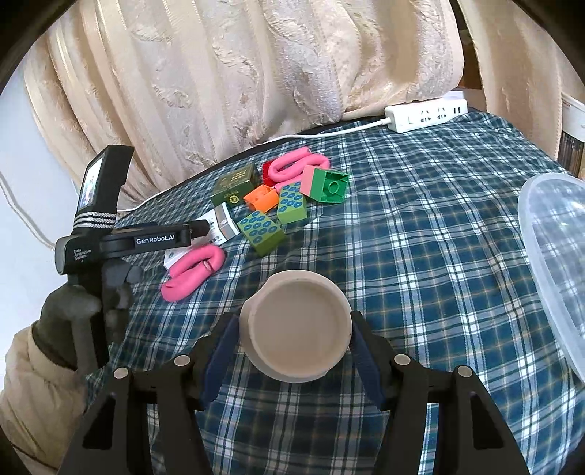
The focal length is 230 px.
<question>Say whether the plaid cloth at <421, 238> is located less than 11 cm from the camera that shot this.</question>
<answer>No.</answer>
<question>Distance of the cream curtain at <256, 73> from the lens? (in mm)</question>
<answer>~337 mm.</answer>
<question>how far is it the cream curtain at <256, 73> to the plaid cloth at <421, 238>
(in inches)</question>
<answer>~17.0 in.</answer>
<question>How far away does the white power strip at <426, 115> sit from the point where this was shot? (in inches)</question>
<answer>~11.0 in.</answer>
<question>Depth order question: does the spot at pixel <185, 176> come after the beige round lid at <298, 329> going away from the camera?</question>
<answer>Yes.</answer>
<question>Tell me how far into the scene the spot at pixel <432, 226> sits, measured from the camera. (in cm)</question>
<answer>~16.2 cm.</answer>
